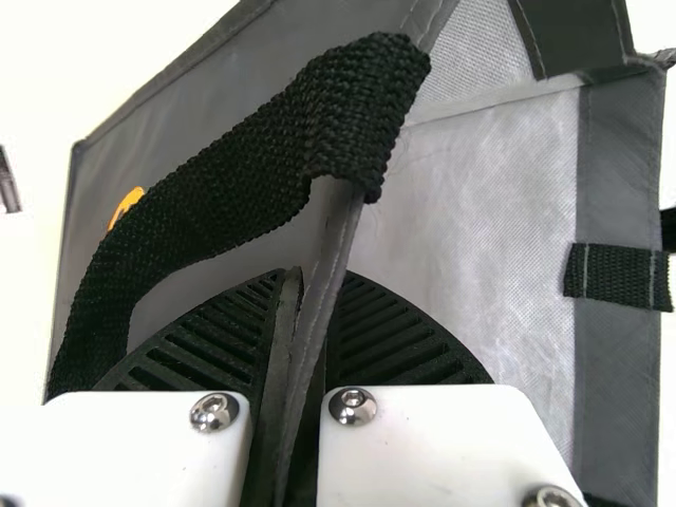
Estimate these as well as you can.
- So is pixel (110, 20) further from the camera than 40cm, would you say?
- yes
- Work out which of pixel (35, 129) and pixel (169, 26) is closer to the camera.
- pixel (35, 129)
- Pixel (51, 237) — depth? Use cm.
- 41.2cm
- the depth at pixel (37, 125)? Use cm.
- 42.2cm
- Quick one: depth of pixel (27, 205)? Use cm.
- 40.4cm
- From where this photo was taken, how far away is pixel (68, 48)? Use cm.
- 45.4cm
